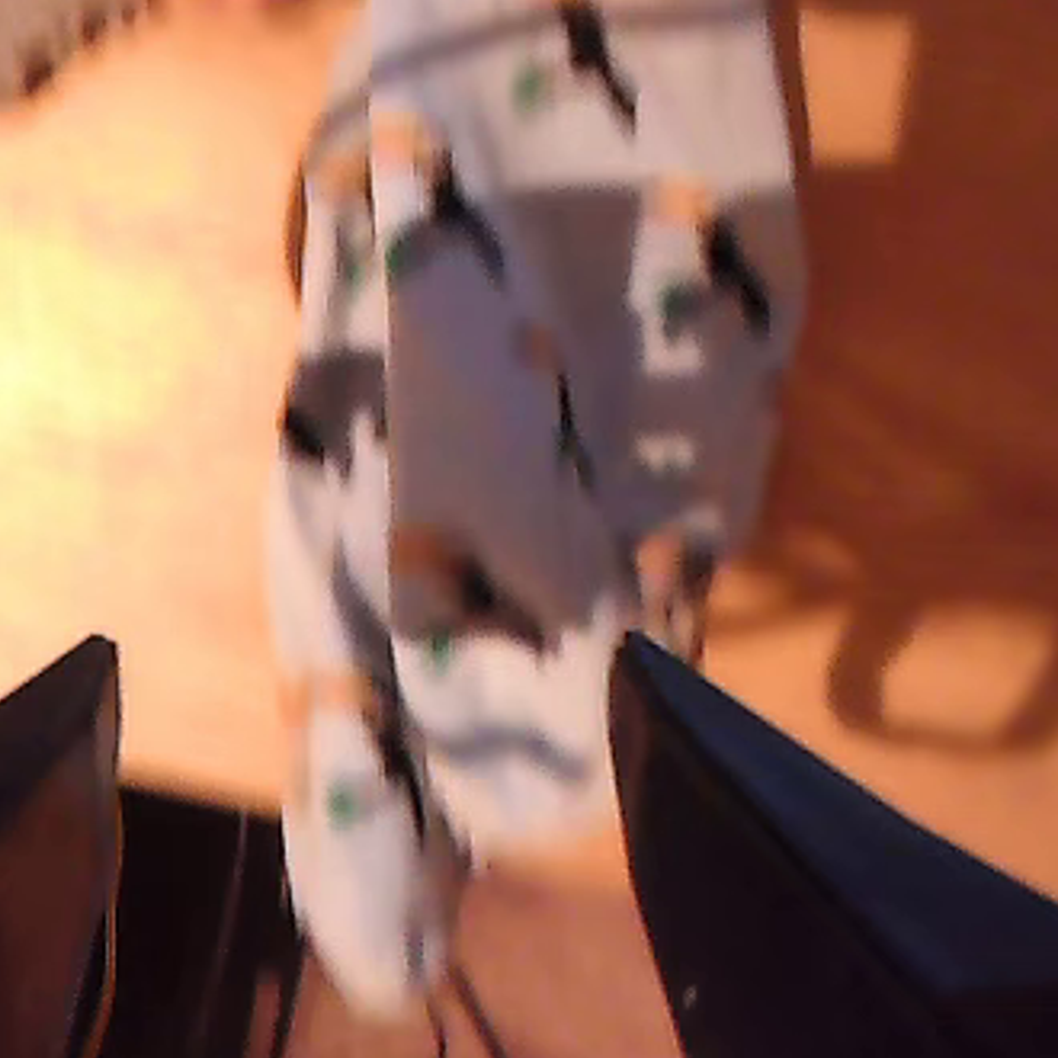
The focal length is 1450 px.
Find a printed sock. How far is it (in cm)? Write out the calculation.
Location: (530, 302)
Endpoints: (299, 288), (801, 321)
Span in pixels = √((801 − 299)² + (321 − 288)²) = 503 px
Real span ≈ 8.5 cm
Distance from the camera = focal length × real span ÷ span in pixels = 1450 × 8.5 ÷ 503 = 24.5 cm
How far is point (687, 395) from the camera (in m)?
0.244
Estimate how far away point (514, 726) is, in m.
0.221
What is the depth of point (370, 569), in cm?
24.2
